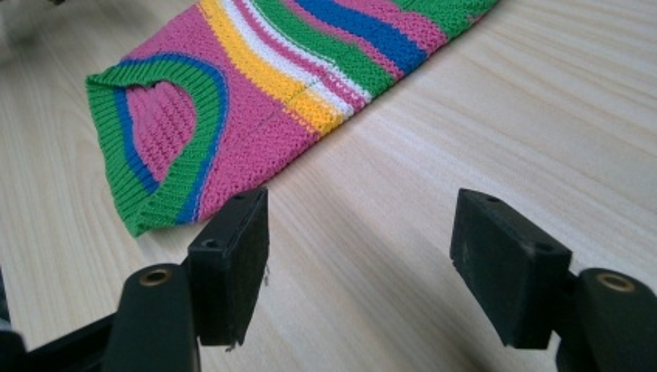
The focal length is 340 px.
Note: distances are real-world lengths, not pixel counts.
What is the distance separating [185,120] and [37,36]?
0.819 feet

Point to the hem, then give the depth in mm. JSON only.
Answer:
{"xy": [155, 132], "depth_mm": 187}

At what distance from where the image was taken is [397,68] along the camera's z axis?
15.9 centimetres

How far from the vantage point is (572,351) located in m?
0.061

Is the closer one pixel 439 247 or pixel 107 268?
pixel 439 247

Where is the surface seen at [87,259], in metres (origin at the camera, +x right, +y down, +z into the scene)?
(-0.125, 0.038, 0.174)

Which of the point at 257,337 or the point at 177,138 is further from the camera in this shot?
the point at 177,138

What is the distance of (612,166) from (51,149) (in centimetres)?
30.9

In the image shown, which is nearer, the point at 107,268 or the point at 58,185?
the point at 107,268

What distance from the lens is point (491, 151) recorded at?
134 mm

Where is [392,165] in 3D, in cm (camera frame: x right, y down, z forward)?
(2.8, -0.9, 14.5)

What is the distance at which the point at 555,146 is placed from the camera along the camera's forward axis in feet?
0.417

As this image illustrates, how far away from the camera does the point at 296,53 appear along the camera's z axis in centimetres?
18.3

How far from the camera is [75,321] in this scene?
0.522 ft

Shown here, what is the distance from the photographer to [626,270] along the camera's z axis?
0.104m

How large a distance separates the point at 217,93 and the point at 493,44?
14.4 centimetres

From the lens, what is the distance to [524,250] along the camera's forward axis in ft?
0.217

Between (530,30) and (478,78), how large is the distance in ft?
0.113
